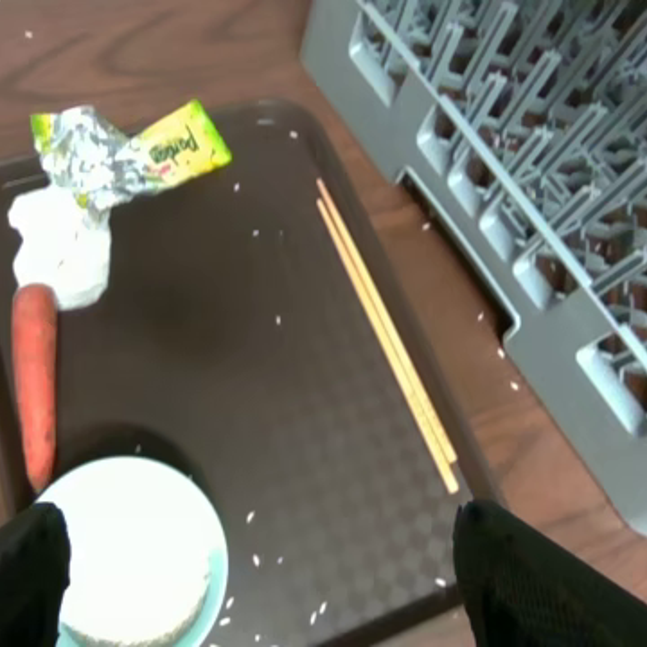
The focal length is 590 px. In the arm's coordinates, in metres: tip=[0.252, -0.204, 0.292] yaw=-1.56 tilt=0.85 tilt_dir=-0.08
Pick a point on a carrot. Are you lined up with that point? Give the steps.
Carrot: at (33, 306)
Where the gripper would land, going straight down: (212, 554)
Offset right in the picture ≈ -0.126 m
Offset up in the picture ≈ 0.153 m
Picture right, in the arm's axes = (cos(yaw), sin(yaw)) = (cos(-1.56), sin(-1.56)) = (0.011, -1.000)
Picture up, in the arm's axes = (-sin(yaw), cos(yaw)) = (1.000, 0.011)
Move = offset right × picture right + offset up × picture up = -0.126 × (0.011, -1.000) + 0.153 × (1.000, 0.011) = (0.152, 0.128) m
Target = tip + move = (0.252, -0.204) + (0.152, 0.128) = (0.404, -0.076) m
Length of the move = √(0.152² + 0.128²) = 0.199 m
Lined up (within 0.02 m)? 0.199 ≥ 0.02, so no
